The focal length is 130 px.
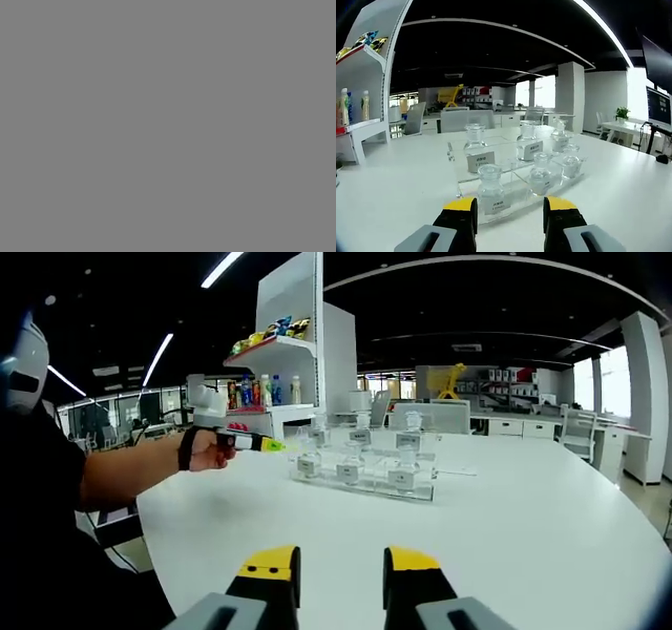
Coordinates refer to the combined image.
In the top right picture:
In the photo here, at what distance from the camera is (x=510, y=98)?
18.388 ft

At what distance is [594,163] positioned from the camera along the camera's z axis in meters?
0.380

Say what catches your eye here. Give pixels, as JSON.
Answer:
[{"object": "transparent reagent rack", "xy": [512, 182]}]

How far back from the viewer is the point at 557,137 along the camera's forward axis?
326 mm

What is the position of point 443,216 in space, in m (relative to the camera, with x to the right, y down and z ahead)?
(-0.041, 0.060, 0.065)

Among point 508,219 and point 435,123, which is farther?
point 435,123

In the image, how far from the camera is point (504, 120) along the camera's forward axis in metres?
2.487

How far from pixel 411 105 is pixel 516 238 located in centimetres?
182.9

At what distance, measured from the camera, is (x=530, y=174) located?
0.240 m

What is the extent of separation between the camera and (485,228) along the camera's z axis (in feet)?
0.540

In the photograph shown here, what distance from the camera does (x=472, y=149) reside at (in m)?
0.219

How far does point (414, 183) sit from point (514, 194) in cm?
27.0

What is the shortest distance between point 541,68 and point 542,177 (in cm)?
524.6

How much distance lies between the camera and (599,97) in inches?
150.24

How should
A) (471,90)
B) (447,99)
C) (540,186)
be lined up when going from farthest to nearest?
1. (471,90)
2. (447,99)
3. (540,186)

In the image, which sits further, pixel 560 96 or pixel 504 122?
pixel 560 96

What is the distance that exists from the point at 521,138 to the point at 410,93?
593.2 cm

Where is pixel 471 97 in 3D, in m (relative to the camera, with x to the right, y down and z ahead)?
(-1.412, -1.255, 5.537)
